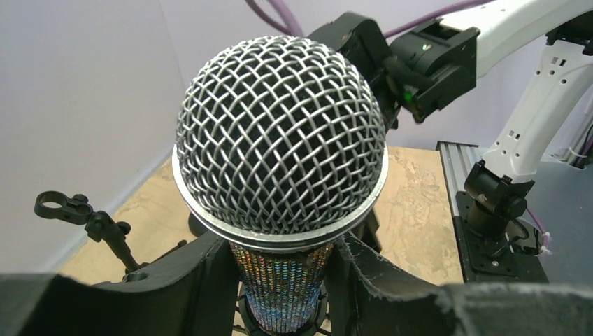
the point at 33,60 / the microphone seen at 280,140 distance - 631 millimeters
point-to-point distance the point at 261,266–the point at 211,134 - 39 millimeters
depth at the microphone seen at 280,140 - 67 millimeters
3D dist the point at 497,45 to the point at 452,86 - 70 millimeters
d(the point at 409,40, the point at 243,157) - 283 millimeters
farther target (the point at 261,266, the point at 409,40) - the point at 409,40
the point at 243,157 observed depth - 68 millimeters
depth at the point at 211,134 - 71 millimeters
